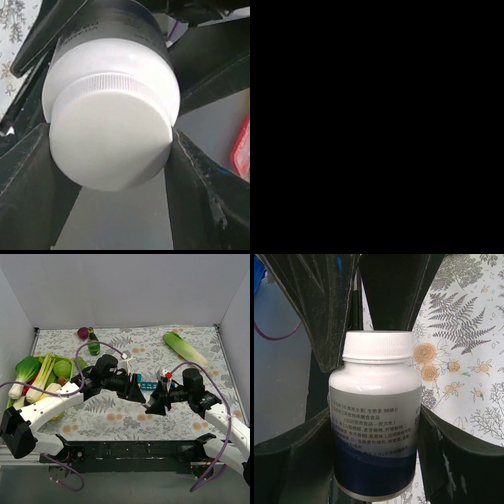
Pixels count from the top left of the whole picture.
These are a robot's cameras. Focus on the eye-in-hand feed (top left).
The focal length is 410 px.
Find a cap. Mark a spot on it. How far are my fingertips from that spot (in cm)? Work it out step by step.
Where the fingertips would meet: pixel (111, 135), depth ≈ 14.9 cm
Cap: pixel (110, 114), depth ≈ 12.5 cm
Forward = object depth - fingertip depth = 12.5 - 14.9 = -2.4 cm
Right of the fingertips ≈ 0.0 cm
Down from the fingertips ≈ -0.9 cm
Straight-line distance = √(forward² + right² + down²) = √((-2.4)² + 0.0² + (-0.9)²) = 2.6 cm
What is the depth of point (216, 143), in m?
0.696
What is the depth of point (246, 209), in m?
0.074
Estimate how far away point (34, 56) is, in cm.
16.5
